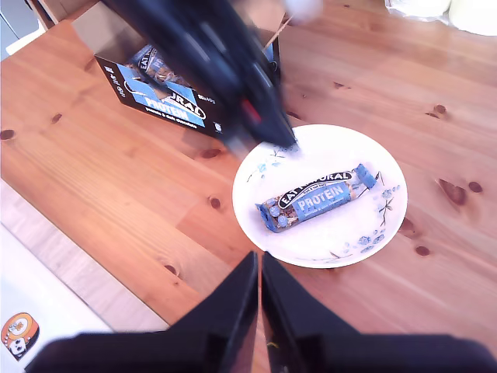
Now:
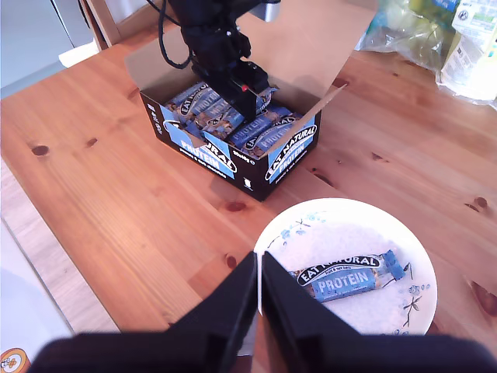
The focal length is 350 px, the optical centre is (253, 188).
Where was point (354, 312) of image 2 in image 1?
[335, 224]
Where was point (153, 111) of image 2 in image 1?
[112, 73]
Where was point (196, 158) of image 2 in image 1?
[164, 114]
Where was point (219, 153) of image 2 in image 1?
[185, 102]
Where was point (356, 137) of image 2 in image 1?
[316, 70]
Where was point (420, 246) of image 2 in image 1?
[387, 153]
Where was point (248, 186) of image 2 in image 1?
[219, 130]
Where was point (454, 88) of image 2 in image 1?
[403, 9]
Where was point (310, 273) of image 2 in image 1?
[289, 196]
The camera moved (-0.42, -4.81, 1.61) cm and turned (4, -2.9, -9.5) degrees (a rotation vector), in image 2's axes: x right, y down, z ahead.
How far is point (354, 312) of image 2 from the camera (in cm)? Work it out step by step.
In image 1: (335, 224)
Lens distortion: small
Corrected for the turn = (335, 224) rotated by (-4, 2.9, 9.5) degrees = (346, 264)
Parallax in y = 264 - 312 = -48 px
Pixels from centre = 264 - 188 = 76 px
Depth = (focal length * move down - pixels from centre * move ahead) / parallax = (350 * (-4.81) - 76 * 1.61) / (-48) = (-1683.5 - 122.36) / (-48) = -1805.86 / (-48) = 37.6 cm
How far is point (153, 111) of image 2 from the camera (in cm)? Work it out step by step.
In image 1: (112, 73)
Lens distortion: small
Corrected for the turn = (112, 73) rotated by (-4, 2.9, 9.5) degrees = (153, 82)
Parallax in y = 82 - 111 = -29 px
Pixels from centre = 82 - 188 = -106 px
Depth = (focal length * move down - pixels from centre * move ahead) / parallax = (350 * (-4.81) - (-106) * 1.61) / (-29) = (-1683.5 - (-170.66)) / (-29) = -1512.84 / (-29) = 52.2 cm
